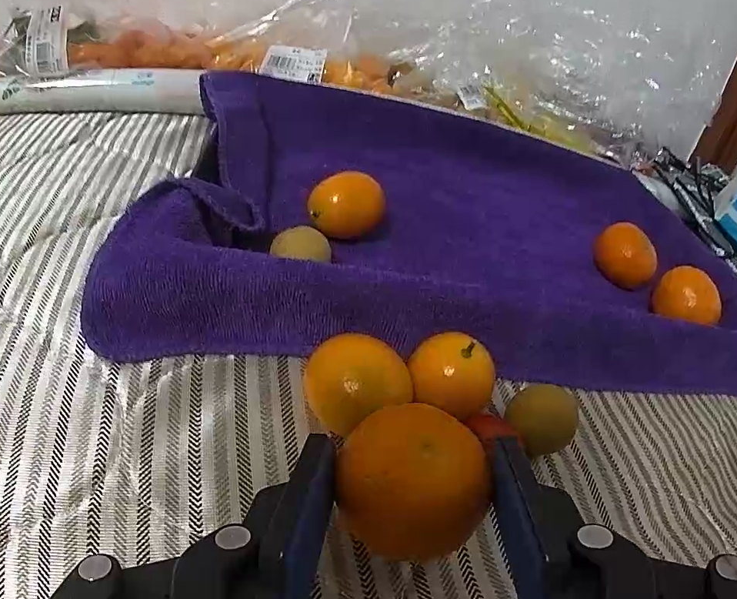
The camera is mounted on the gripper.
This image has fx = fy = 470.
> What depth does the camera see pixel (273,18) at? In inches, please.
about 14.2 inches
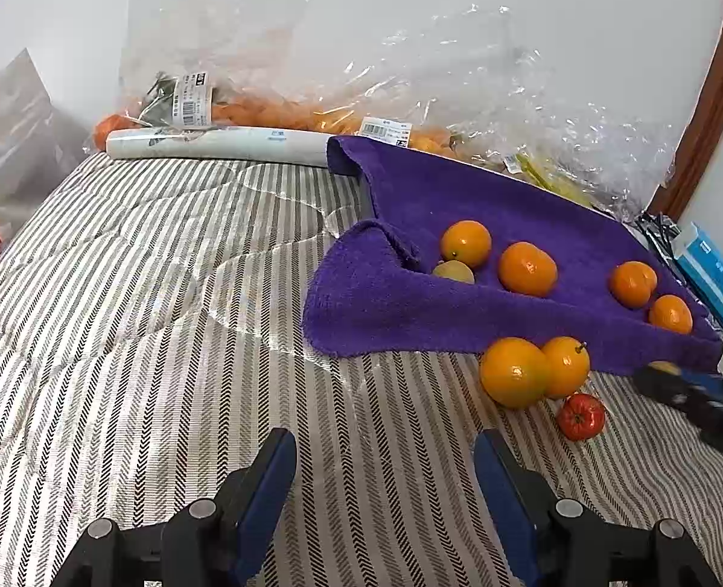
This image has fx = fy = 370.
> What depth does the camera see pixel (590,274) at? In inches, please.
about 11.8 inches
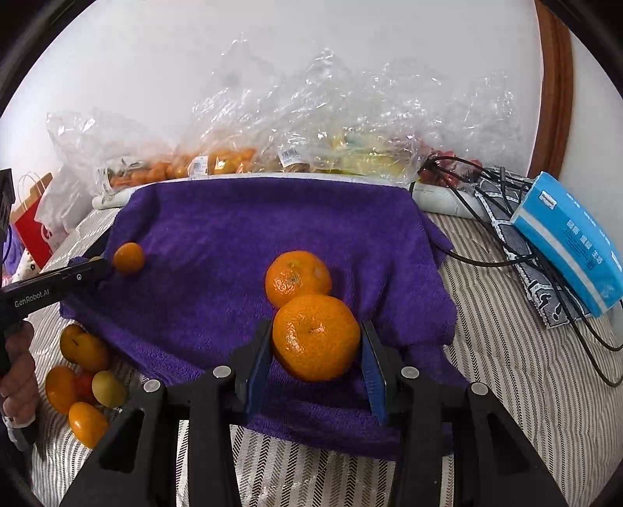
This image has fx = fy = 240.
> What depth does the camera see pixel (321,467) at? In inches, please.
about 3.6 inches
